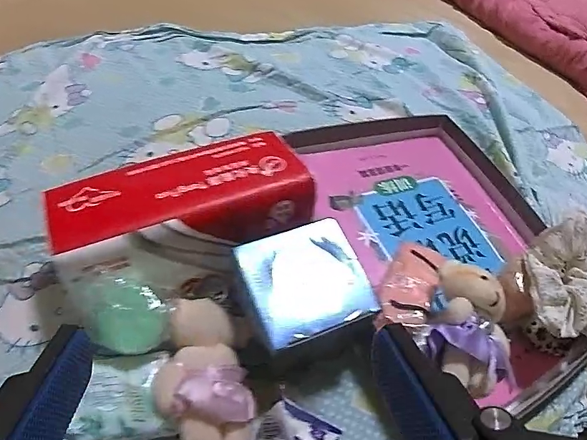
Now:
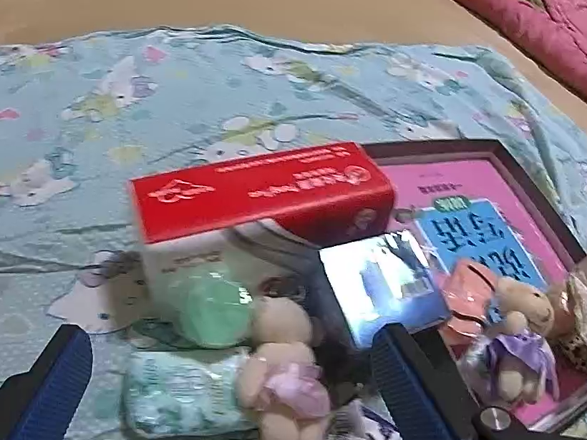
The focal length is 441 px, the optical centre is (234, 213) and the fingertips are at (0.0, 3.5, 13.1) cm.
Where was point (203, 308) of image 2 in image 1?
[112, 315]
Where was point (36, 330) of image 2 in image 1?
out of view
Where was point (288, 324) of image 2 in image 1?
[205, 326]
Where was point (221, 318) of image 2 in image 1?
[132, 324]
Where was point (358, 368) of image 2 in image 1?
[293, 368]
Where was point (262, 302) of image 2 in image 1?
[175, 306]
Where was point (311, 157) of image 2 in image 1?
[225, 151]
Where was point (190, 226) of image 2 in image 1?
[95, 233]
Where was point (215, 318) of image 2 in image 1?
[126, 324]
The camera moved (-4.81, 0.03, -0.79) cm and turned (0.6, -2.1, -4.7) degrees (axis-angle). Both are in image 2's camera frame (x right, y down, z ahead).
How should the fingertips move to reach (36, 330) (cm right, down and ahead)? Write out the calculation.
In image 1: out of view, so can't triangulate
Depth by eye ≈ 28.3 cm
Right of the camera ≈ -14.1 cm
Down from the camera ≈ 8.3 cm
From the fingertips = (right, down, depth) - fingertips = (-14.1, 8.3, 28.3) - (0.0, 3.5, 13.1) = (-14.1, 4.8, 15.2) cm
Between the fingers? no
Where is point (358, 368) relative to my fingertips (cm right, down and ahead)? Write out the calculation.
In image 1: (293, 368)
Lens distortion: too large to triangulate
Depth by eye ≈ 28.6 cm
Right of the camera ≈ 8.6 cm
Down from the camera ≈ 10.9 cm
From the fingertips = (right, down, depth) - fingertips = (8.6, 10.9, 28.6) - (0.0, 3.5, 13.1) = (8.6, 7.4, 15.5) cm
Between the fingers? no
